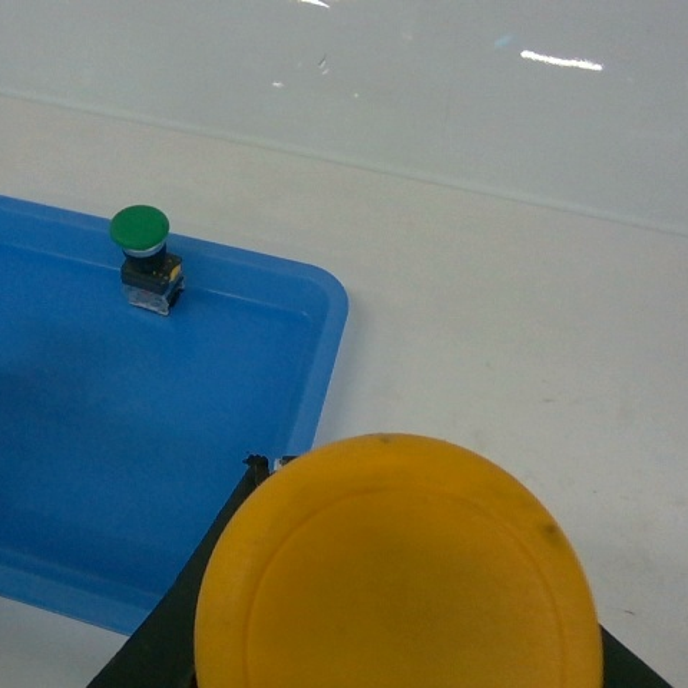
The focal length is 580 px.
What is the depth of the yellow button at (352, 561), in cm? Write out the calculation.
Physical span ≈ 4.2 cm
Edge pixels: (209, 561), (579, 561)
Span in the image = 579 - 209 = 370 px
Depth = focal length × physical span / span in the image = 580 × 4.2 / 370 = 6.6 cm
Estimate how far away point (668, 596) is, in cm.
33.2
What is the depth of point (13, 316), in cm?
41.6
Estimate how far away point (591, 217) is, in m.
0.510
